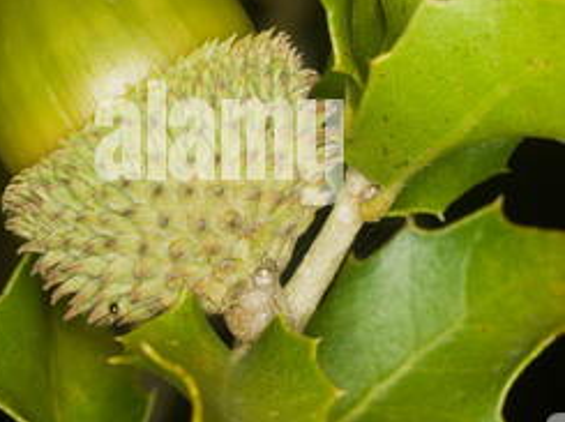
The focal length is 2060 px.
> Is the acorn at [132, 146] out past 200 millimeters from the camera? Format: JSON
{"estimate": false}
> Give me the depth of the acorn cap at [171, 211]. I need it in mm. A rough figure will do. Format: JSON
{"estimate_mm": 125}
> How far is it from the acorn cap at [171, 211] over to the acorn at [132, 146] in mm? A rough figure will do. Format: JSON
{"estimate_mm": 5}
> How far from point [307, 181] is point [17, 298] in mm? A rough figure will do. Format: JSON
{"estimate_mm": 21}
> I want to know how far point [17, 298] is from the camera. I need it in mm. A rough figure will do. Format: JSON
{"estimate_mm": 133}
